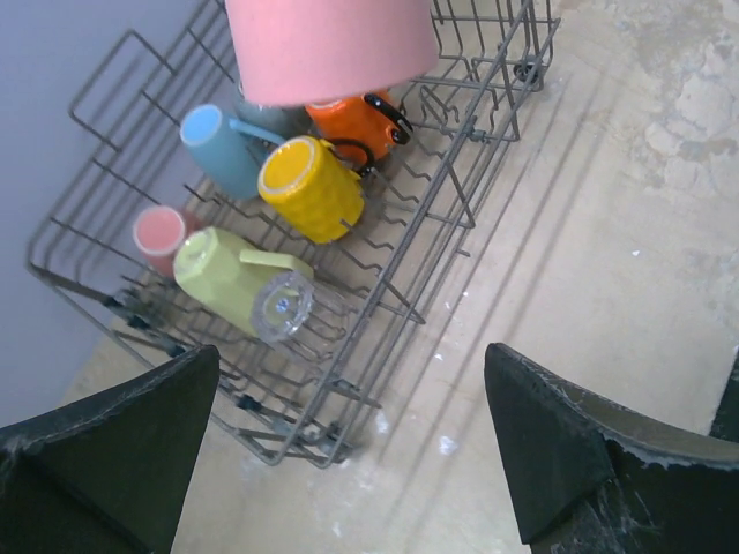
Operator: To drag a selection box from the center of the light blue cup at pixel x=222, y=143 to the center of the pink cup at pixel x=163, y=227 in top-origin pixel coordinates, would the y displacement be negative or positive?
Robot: positive
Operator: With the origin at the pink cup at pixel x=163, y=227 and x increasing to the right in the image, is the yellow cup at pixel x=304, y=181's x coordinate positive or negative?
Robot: positive
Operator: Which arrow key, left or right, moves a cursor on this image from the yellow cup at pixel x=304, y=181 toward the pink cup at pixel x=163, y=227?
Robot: left
